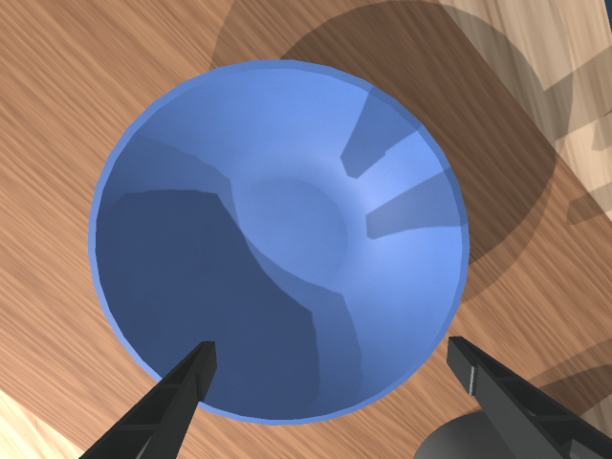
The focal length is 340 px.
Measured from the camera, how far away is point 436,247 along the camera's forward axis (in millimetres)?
147

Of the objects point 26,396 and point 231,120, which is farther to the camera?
point 26,396

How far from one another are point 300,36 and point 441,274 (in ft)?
0.413

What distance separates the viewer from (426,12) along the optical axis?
0.154 metres

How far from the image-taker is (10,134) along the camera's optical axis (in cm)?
16.5

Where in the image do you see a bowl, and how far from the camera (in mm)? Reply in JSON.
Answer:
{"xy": [280, 239], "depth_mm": 173}

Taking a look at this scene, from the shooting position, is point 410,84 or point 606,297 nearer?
point 410,84

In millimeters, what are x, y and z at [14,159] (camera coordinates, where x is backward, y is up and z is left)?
(-168, 35, 146)

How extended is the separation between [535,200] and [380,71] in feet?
0.342

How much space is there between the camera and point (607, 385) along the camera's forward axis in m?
0.198

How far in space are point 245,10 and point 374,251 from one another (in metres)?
0.129

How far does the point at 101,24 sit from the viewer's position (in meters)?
0.154

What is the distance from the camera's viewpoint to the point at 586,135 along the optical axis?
167 millimetres

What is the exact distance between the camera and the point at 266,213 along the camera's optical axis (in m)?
0.170

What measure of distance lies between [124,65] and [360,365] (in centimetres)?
18.2

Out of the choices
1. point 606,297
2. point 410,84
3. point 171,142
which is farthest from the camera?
point 606,297

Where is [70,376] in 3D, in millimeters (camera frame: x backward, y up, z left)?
(-195, -85, 137)

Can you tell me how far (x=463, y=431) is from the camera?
0.632 ft
